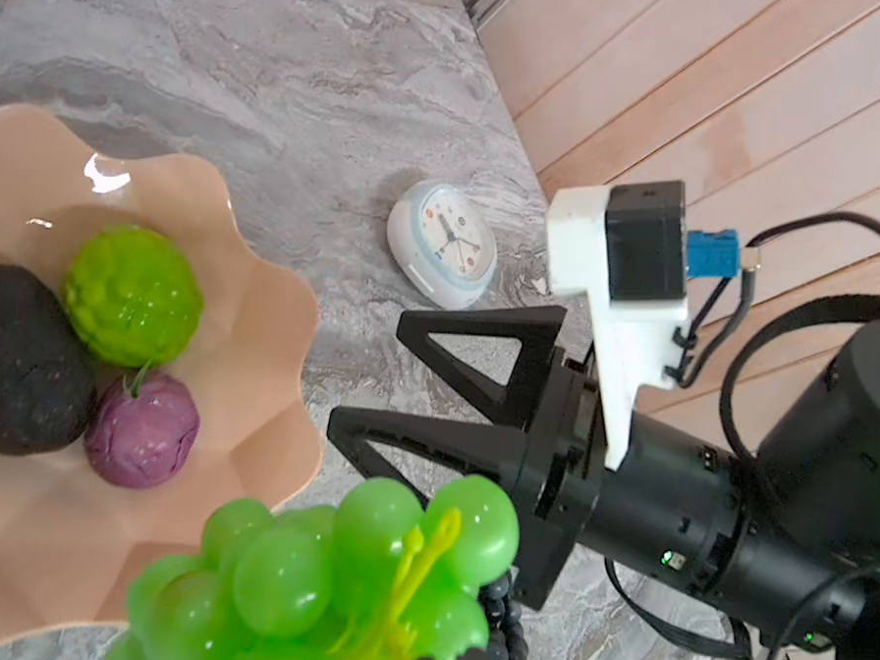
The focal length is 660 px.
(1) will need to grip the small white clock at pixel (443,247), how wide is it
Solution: Approximately 9.9 cm.
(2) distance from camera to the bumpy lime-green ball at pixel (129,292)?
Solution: Somewhere near 32.3 cm.
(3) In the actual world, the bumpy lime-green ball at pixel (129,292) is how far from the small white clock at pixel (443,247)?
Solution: approx 27.1 cm
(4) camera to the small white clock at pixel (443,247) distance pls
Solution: Approximately 54.5 cm.
